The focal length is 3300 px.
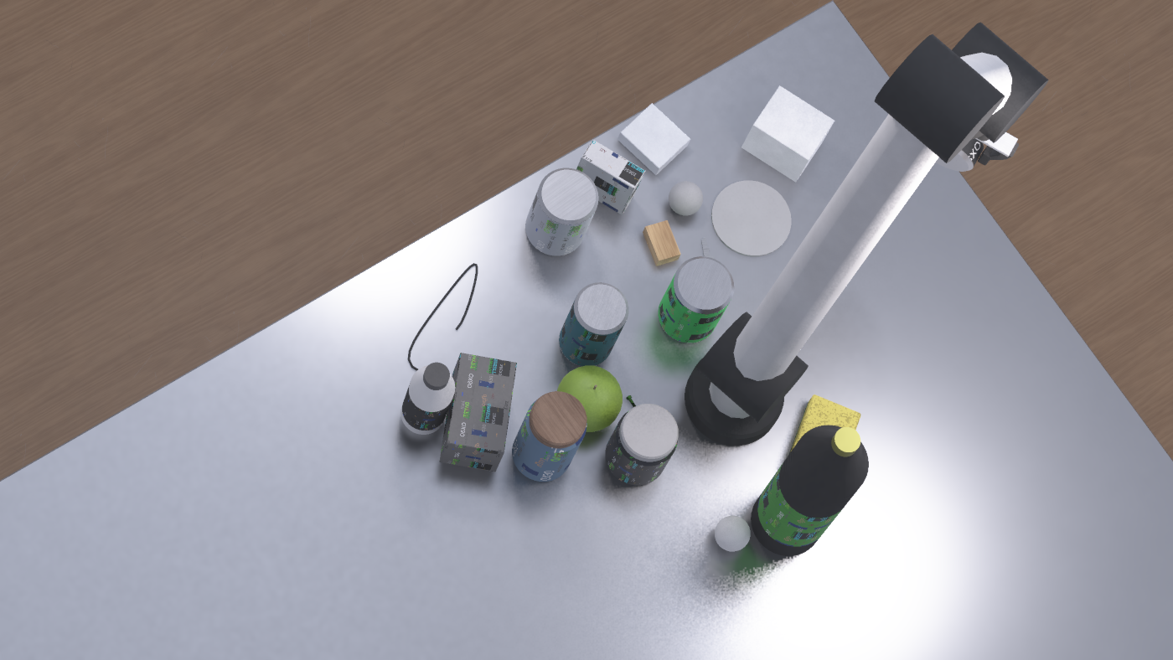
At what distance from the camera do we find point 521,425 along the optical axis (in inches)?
153.25

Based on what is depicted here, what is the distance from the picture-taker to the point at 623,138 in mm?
4107

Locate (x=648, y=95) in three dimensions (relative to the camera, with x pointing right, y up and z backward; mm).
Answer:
(93, 354, -4981)

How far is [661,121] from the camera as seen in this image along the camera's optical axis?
4116 millimetres

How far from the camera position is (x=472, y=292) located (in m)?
4.015

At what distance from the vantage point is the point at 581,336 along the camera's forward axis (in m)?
3.923

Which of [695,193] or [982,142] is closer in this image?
[982,142]

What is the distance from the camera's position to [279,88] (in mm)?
4885

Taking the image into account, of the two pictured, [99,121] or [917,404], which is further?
[99,121]

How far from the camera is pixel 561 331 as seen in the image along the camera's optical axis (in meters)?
3.993

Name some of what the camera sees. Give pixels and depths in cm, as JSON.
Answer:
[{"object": "box", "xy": [478, 412], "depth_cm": 388.8}, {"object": "can", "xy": [561, 211], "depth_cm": 395.5}]

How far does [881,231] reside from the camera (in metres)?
3.555

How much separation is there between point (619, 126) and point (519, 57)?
865 millimetres

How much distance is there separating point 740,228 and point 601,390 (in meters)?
0.319

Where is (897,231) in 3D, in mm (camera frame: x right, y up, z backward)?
(390, 123, -4142)

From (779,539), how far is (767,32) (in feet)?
4.373

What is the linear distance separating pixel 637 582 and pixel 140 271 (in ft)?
3.769

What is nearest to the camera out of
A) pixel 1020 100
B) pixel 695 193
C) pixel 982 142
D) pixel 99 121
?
pixel 1020 100
